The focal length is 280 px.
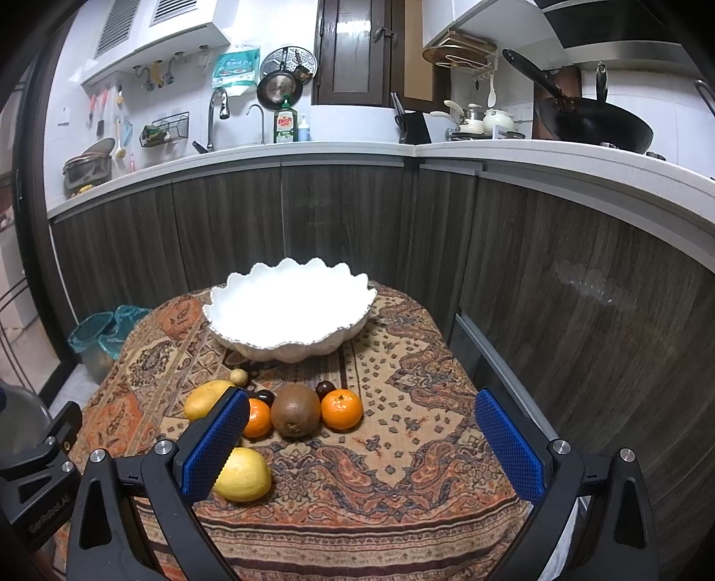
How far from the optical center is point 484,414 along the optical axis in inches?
3.84

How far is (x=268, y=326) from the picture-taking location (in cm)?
46.4

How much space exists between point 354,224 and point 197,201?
558mm

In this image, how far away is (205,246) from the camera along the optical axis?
2.818ft

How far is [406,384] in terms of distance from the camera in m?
0.36

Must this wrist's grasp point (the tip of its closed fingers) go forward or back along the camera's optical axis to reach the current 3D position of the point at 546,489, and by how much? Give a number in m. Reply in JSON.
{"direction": "back", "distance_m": 0.080}

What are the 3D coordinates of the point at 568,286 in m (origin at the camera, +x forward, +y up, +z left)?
(0.303, 0.029, -0.287)

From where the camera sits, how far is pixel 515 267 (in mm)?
425

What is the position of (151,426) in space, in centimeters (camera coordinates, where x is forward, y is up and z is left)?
(25.5, -15.3, 27.1)

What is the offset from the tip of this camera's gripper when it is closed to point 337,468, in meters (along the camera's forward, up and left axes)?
(0.118, -0.128, 0.025)

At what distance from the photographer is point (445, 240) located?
2.234 ft

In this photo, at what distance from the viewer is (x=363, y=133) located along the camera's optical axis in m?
1.22

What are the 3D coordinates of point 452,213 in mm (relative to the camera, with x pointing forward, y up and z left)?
(623, 230, -223)

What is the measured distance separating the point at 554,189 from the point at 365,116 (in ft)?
4.01

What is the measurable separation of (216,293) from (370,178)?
2.066 ft

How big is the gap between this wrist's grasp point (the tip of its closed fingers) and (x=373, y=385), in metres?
0.24

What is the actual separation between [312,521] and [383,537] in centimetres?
6.6

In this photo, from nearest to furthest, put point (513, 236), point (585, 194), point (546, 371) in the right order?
point (585, 194), point (546, 371), point (513, 236)

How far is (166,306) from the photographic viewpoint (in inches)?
20.13

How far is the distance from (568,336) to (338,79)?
154.9 centimetres

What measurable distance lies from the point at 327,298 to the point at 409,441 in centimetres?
32.4

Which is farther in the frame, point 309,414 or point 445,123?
point 445,123

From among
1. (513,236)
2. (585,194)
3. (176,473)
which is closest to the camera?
(176,473)

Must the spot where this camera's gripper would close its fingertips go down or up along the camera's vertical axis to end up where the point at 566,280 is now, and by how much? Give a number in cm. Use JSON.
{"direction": "up", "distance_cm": 7.4}

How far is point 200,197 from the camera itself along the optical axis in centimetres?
77.1

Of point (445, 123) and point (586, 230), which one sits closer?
point (586, 230)
